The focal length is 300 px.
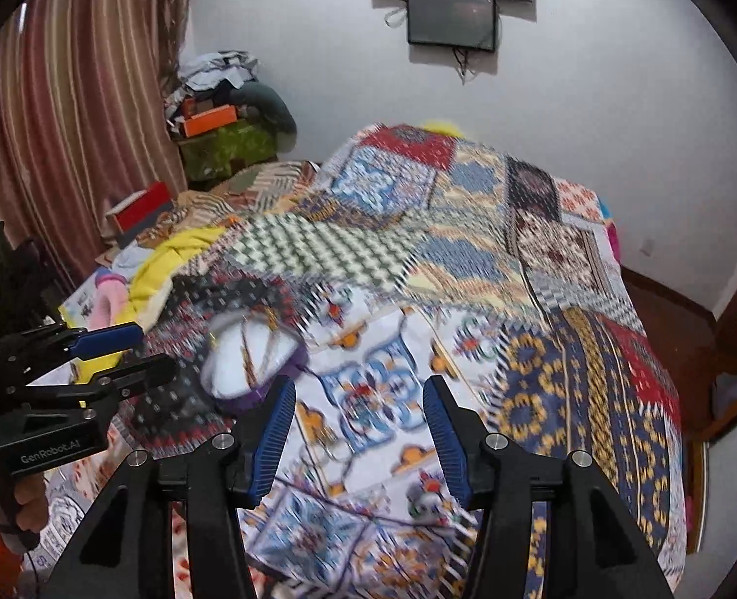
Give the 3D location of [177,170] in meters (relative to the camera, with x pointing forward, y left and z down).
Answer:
(1.438, 1.138, -0.794)

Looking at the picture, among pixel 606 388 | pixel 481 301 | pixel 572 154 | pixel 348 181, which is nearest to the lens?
pixel 606 388

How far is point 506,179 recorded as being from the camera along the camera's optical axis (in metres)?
0.644

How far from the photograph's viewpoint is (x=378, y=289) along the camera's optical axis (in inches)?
12.39

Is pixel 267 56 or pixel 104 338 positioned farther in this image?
pixel 267 56

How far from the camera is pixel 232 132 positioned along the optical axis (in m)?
1.313

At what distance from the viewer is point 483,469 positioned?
64 millimetres

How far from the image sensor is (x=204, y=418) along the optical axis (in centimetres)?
22.4

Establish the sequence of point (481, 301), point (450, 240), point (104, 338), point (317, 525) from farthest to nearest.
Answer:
point (450, 240) > point (481, 301) > point (317, 525) > point (104, 338)

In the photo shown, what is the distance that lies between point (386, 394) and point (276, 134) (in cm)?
185.3

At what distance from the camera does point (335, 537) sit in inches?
6.18

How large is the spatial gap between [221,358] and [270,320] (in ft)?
0.193

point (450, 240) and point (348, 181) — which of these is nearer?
point (450, 240)

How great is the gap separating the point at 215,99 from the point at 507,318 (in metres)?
1.669

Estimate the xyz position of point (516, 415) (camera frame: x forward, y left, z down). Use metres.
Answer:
(0.209, -0.120, 0.092)

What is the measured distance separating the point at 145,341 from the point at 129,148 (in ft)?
5.555

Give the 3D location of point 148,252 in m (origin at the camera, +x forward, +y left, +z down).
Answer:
(0.674, 0.609, -0.136)

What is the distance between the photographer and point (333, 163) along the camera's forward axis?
0.694 metres

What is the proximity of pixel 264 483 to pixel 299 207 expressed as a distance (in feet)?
1.831

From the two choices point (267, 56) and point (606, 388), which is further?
point (267, 56)

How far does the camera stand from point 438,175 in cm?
67.3

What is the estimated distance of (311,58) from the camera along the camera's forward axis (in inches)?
48.39

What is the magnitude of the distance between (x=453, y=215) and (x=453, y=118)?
1010 millimetres
